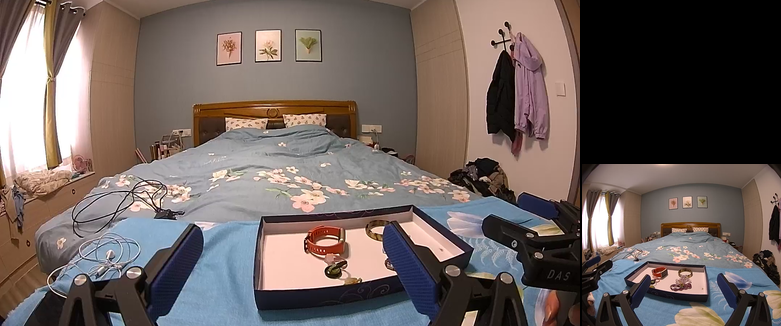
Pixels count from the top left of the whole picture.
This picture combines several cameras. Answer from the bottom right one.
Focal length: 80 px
Please verify whether the lens is less than 0.07 m from the light-blue floral blanket at (x=696, y=312).
[1] No
[2] Yes
Answer:
1
Between the spot at (x=648, y=189) and the light-blue floral blanket at (x=696, y=312), how far is it?
[1] 5.6 m
[2] 16.9 m
[3] 9.7 m
[4] 3.2 m
Answer:
4
The spot at (x=648, y=189) farther than the spot at (x=671, y=243) by?
[1] 3.0 m
[2] 1.8 m
[3] 1.1 m
[4] 0.6 m
Answer:
3
For this image, is the camera closer to the spot at (x=687, y=204) or not, when compared with the shallow dark-blue box at (x=675, y=296)?
[1] No
[2] Yes
Answer:
1
